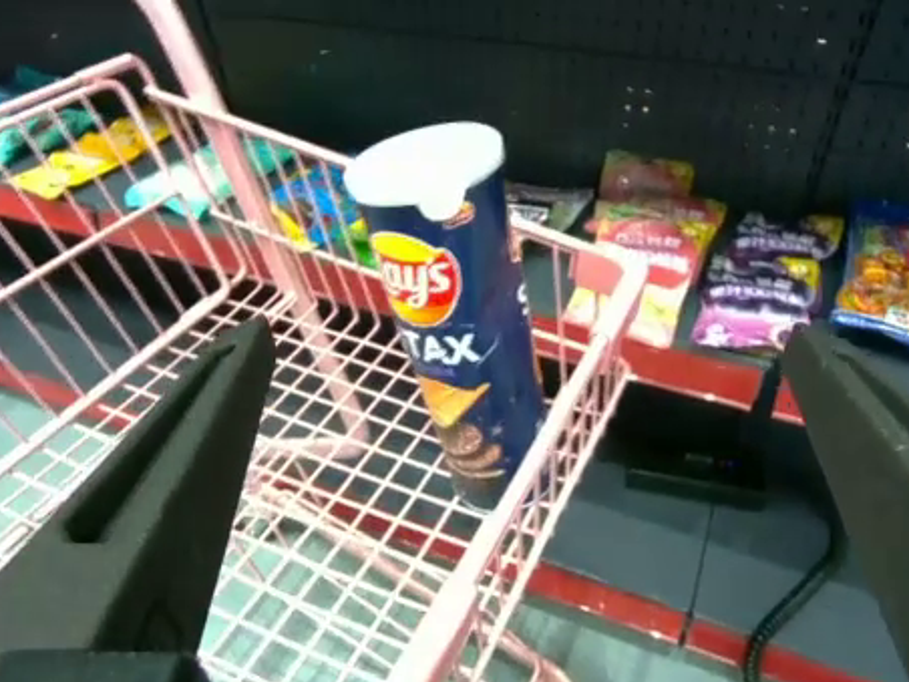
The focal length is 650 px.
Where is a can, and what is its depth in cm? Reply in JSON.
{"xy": [425, 180], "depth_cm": 26.1}
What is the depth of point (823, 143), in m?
0.728
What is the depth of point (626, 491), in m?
0.976
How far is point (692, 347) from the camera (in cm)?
62.4
